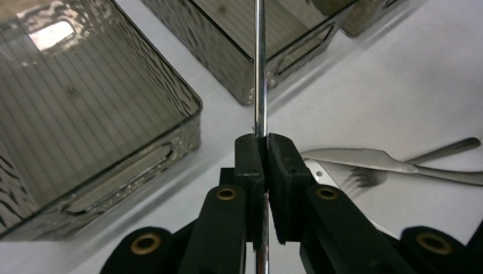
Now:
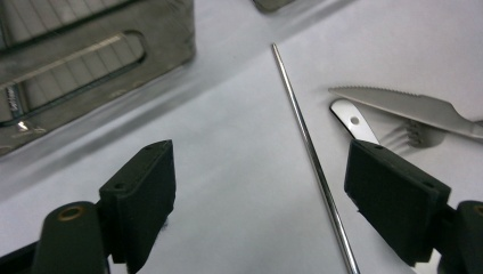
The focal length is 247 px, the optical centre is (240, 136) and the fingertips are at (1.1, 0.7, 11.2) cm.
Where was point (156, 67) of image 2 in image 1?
[177, 157]
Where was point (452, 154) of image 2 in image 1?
[396, 187]
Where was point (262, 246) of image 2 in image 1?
out of view
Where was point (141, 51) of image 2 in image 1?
[169, 151]
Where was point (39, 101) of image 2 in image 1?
[107, 192]
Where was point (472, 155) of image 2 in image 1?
[410, 186]
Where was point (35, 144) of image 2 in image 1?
[95, 222]
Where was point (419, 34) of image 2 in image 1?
[355, 104]
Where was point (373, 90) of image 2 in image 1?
[328, 150]
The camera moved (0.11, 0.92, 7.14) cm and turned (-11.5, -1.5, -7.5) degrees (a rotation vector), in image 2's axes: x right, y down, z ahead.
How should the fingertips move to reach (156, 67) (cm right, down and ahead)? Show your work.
Same point in image 1: (177, 157)
Lens distortion: small
Without the rotation = (177, 157) rotated by (11.5, 1.5, 7.5) degrees = (185, 99)
Disparity in y = 99 - 67 = 32 px
Pixels from centre = 99 - 136 = -37 px
Depth = (focal length * move down - pixels from centre * move ahead) / disparity = (247 * 0.92 - (-37) * 7.14) / 32 = (227.24 - (-264.18)) / 32 = 491.42 / 32 = 15.4 cm
Right of the camera = (x - centre x) * depth / focal length = (156 - 240) * 15.4 / 247 = -5.2 cm
Down from the camera = (y - centre y) * depth / focal length = (67 - 136) * 15.4 / 247 = -4.3 cm
From the fingertips = (right, down, depth) - fingertips = (-5.2, -4.3, 15.4) - (1.1, 0.7, 11.2) = (-6.3, -5.0, 4.2) cm
Between the fingers? no
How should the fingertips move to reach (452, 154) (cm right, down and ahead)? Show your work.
Same point in image 1: (396, 187)
Lens distortion: small
Without the rotation = (396, 187) rotated by (11.5, 1.5, 7.5) degrees = (396, 157)
Disparity in x = 396 - 452 = -56 px
Pixels from centre = 396 - 240 = 156 px
Depth = (focal length * move right - pixels from centre * move ahead) / disparity = (247 * 0.11 - 156 * 7.14) / (-56) = (27.17 - 1113.84) / (-56) = -1086.67 / (-56) = 19.4 cm
Right of the camera: about 16.9 cm
Down from the camera: about 1.4 cm
From the fingertips = (right, down, depth) - fingertips = (16.9, 1.4, 19.4) - (1.1, 0.7, 11.2) = (15.8, 0.7, 8.2) cm
Between the fingers? no
